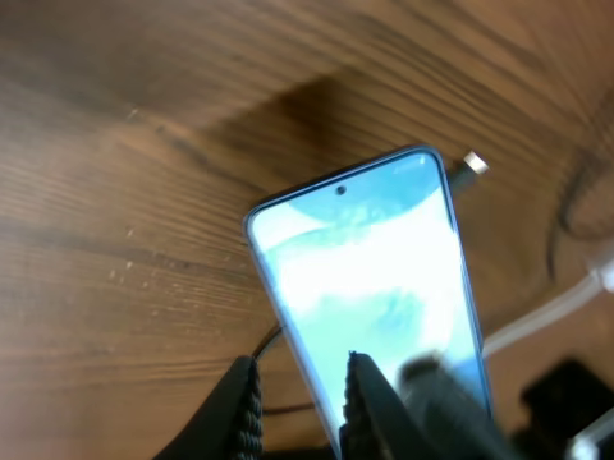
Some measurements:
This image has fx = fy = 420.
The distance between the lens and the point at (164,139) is 6.8 inches.
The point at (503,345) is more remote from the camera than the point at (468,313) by 15.3 inches.
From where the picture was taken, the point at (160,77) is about 6.1 inches away.
